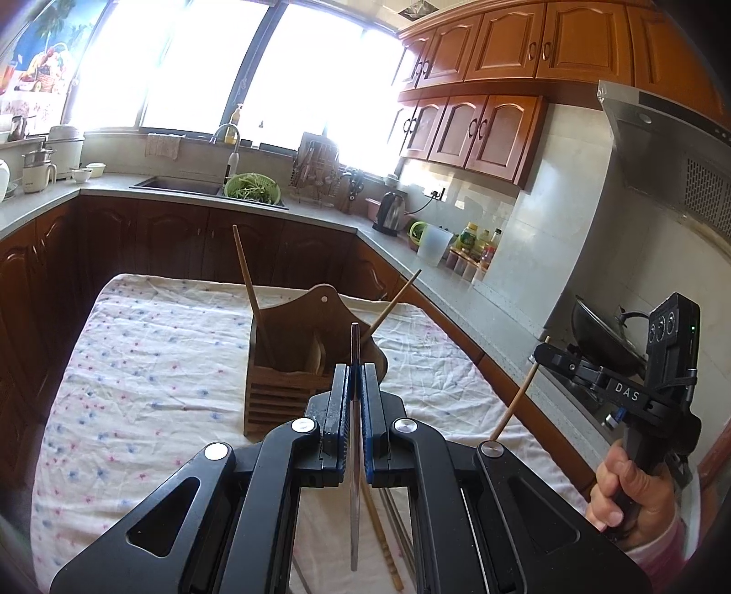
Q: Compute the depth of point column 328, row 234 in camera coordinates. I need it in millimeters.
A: 1336
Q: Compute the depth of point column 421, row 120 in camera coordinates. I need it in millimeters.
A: 1398
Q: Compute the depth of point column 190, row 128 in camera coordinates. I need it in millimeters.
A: 1373
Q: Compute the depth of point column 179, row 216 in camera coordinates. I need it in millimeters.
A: 1027
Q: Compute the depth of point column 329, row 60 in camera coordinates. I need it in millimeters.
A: 1437
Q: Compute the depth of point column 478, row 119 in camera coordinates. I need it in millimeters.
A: 1002
